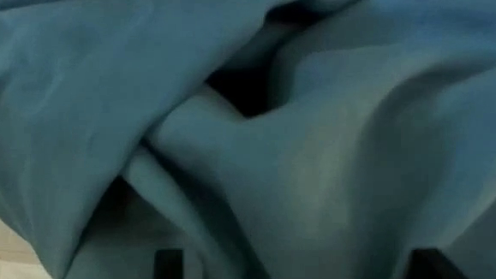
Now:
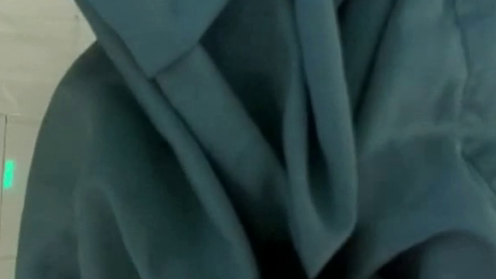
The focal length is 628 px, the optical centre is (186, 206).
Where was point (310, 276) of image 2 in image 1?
on the gripper
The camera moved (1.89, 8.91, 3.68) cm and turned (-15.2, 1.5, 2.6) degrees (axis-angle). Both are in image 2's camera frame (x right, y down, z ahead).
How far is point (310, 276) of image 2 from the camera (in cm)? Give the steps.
In image 1: it moves with the camera, so can't triangulate
Estimated depth ~ 14.5 cm
